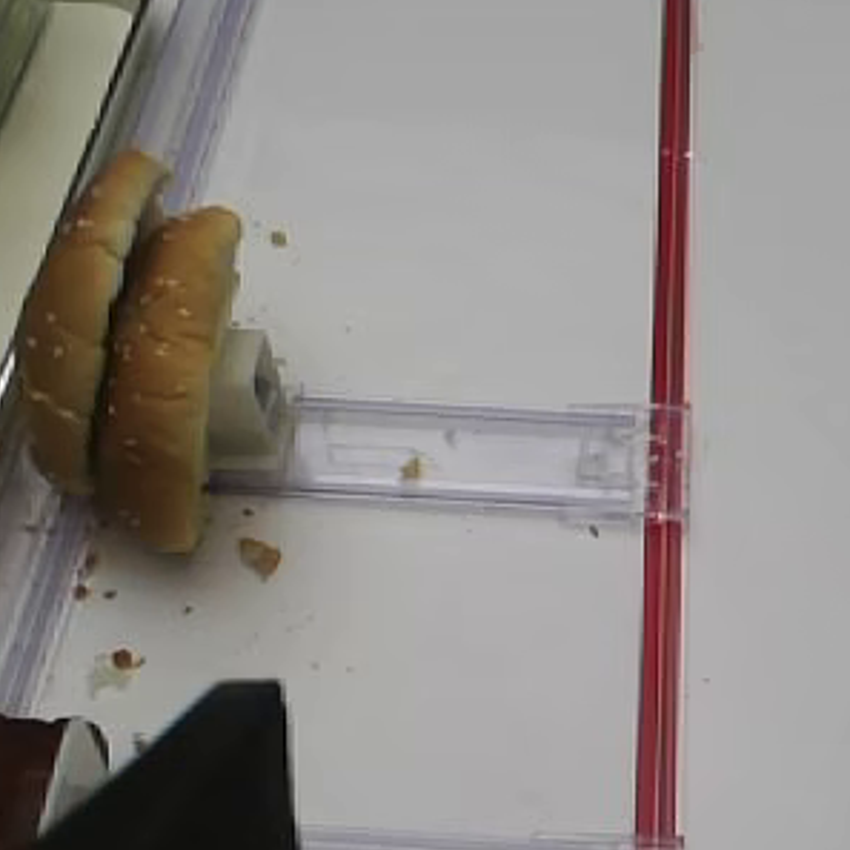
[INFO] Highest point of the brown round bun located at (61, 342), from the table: 9.2cm.
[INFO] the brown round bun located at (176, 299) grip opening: 2.3cm.
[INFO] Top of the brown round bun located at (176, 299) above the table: 8.0cm.
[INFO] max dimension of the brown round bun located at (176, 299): 8.2cm.
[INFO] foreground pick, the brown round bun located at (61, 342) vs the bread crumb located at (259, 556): The brown round bun.
